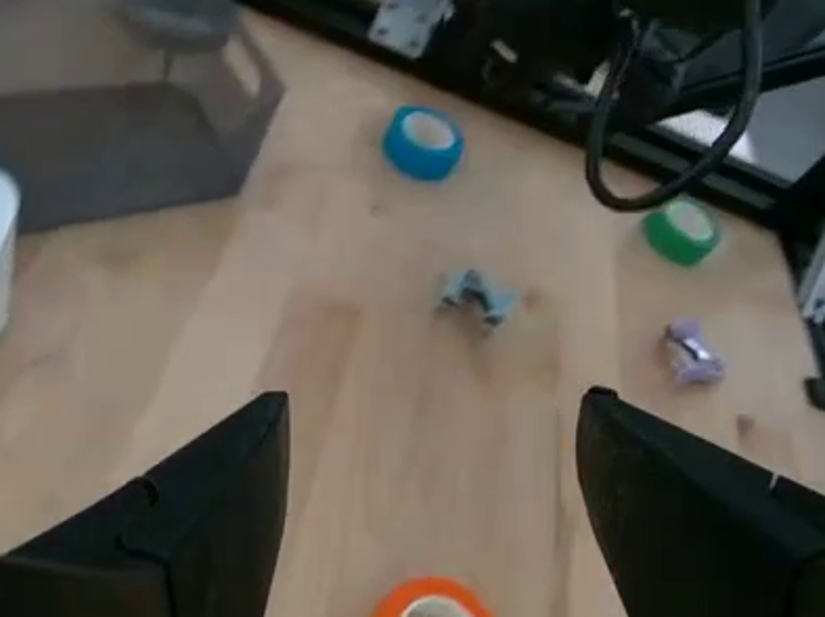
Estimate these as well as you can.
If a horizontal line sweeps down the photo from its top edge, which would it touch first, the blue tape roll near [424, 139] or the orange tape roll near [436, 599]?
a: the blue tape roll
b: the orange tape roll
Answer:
a
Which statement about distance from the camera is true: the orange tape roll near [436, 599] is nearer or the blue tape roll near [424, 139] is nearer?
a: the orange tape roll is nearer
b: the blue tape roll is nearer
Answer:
a
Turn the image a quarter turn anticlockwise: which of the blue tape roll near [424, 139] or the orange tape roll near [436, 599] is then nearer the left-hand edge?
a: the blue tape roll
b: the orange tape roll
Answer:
a
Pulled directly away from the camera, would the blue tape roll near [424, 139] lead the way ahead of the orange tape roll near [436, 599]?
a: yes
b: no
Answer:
a
